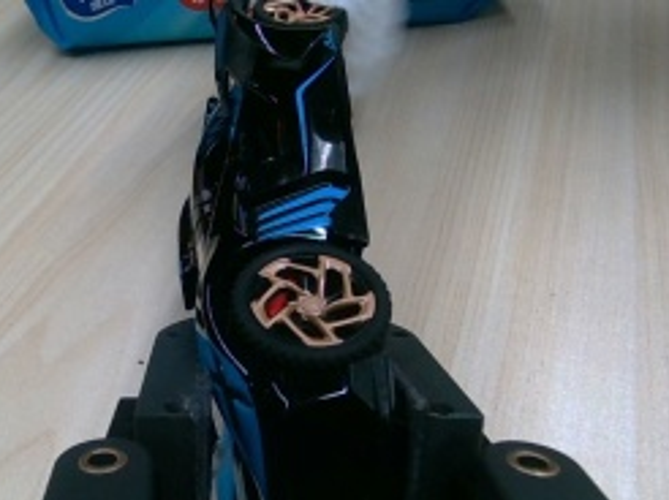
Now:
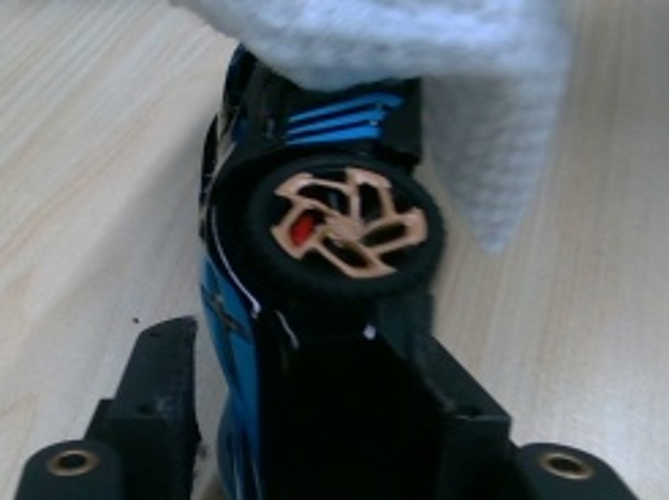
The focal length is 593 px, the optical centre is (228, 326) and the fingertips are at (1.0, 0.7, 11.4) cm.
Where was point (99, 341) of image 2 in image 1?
[108, 381]
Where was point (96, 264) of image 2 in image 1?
[105, 313]
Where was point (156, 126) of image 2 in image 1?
[157, 186]
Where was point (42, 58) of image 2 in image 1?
[54, 126]
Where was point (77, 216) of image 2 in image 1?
[87, 269]
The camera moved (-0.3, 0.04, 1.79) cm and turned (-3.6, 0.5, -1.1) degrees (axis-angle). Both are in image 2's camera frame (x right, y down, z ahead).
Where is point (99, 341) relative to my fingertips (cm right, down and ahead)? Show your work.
Same point in image 1: (108, 381)
Lens distortion: small
With the camera's turn undone = (108, 381) rotated by (3.6, -0.5, 1.1) degrees = (102, 341)
Disparity in x = 102 − 99 = 3 px, too small to triangulate
Depth ≈ 13.9 cm
Right of the camera = (x − centre x) × depth / focal length = (99 − 228) × 13.9 / 593 = -3.0 cm
Down from the camera = (y − centre y) × depth / focal length = (341 − 326) × 13.9 / 593 = 0.4 cm
From the fingertips = (right, down, depth) − fingertips = (-3.0, 0.4, 13.9) − (1.0, 0.7, 11.4) = (-4.0, -0.3, 2.5) cm
Would closing now pinch that exact spot? no
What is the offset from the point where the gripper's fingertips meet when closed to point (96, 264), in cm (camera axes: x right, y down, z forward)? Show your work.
Same point in image 1: (105, 313)
Lens distortion: small
With the camera's turn undone = (105, 313) rotated by (3.6, -0.5, 1.1) degrees = (100, 273)
Disparity in y = 273 − 264 = 9 px, too small to triangulate
Depth ≈ 15.2 cm
Right of the camera = (x − centre x) × depth / focal length = (96 − 228) × 15.2 / 593 = -3.4 cm
Down from the camera = (y − centre y) × depth / focal length = (264 − 326) × 15.2 / 593 = -1.6 cm
From the fingertips = (right, down, depth) − fingertips = (-3.4, -1.6, 15.2) − (1.0, 0.7, 11.4) = (-4.4, -2.3, 3.8) cm
Would closing now pinch that exact spot? no
